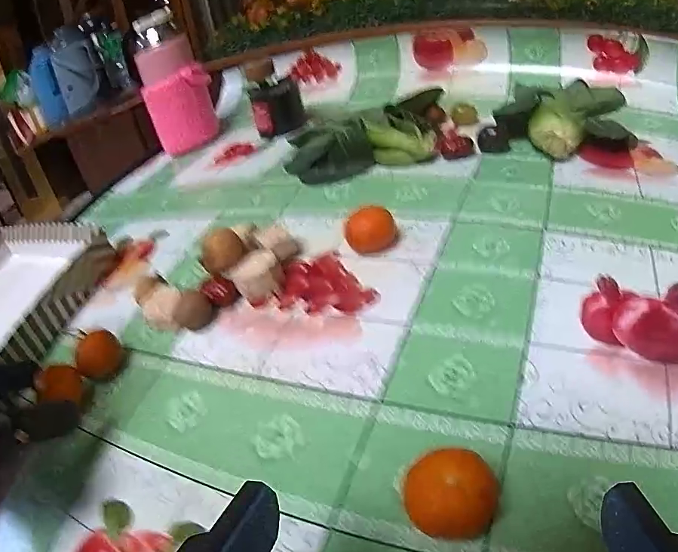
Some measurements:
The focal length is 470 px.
What's the distance between the lone orange at 450,493 and the spot at pixel 604,79? Measure in inches. Roughly is fine. about 19in
What's the distance between the spot at pixel 490,30 and the spot at pixel 638,273? Measure in inches. Roughly is fine. about 15in
What's the distance between the spot at pixel 257,110 and the spot at pixel 172,534? Measure in inches. Roughly is fine. about 17in
